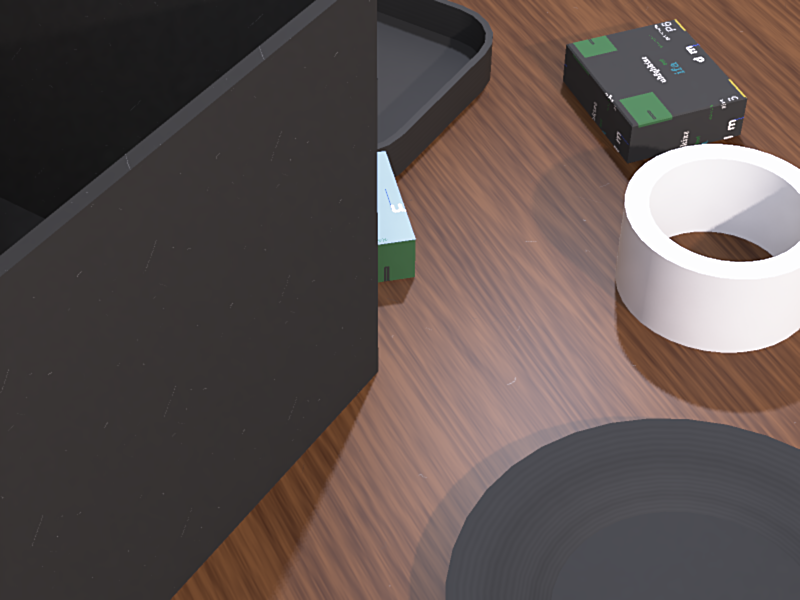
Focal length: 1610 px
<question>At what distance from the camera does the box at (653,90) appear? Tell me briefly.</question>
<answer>Maybe 87.2 centimetres.</answer>
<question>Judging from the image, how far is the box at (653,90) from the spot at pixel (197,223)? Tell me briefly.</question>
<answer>About 38.2 centimetres, straight-line.</answer>
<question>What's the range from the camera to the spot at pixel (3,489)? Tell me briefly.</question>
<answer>Somewhere near 52.5 centimetres.</answer>
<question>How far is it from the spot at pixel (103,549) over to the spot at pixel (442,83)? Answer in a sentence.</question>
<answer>They're about 40.6 centimetres apart.</answer>
